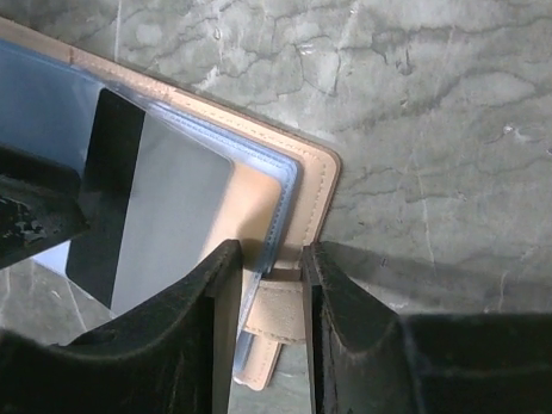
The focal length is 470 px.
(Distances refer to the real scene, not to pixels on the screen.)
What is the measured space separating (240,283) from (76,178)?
0.077m

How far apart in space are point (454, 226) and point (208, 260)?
2.67 inches

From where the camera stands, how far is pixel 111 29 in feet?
0.503

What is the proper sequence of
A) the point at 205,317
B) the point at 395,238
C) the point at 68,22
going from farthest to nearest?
the point at 68,22, the point at 395,238, the point at 205,317

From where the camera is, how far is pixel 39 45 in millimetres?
170

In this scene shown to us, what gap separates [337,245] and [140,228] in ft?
0.240

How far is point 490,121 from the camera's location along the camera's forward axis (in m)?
0.113

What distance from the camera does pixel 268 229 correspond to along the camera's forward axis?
149 mm

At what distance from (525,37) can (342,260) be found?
3.15 inches

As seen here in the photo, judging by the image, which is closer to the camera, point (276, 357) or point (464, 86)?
point (464, 86)

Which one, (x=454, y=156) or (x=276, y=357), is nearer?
(x=454, y=156)

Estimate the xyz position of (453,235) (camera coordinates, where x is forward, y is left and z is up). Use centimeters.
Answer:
(12.9, -4.9, -0.8)

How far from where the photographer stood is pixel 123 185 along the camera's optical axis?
0.169m

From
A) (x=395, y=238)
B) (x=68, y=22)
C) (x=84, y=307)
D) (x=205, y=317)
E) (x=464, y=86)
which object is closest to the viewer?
(x=205, y=317)

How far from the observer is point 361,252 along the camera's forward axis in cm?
14.4

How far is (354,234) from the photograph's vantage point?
0.143 meters

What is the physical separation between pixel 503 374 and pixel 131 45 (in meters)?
0.151

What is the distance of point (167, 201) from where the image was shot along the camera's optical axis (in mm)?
163

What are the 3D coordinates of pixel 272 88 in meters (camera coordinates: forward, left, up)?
(0.136, 0.001, 0.034)

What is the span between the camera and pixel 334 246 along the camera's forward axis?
14.8 centimetres

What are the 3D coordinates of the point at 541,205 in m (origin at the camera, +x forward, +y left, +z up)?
(0.116, -0.067, 0.000)

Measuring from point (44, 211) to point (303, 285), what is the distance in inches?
3.43

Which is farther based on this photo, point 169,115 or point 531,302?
point 169,115
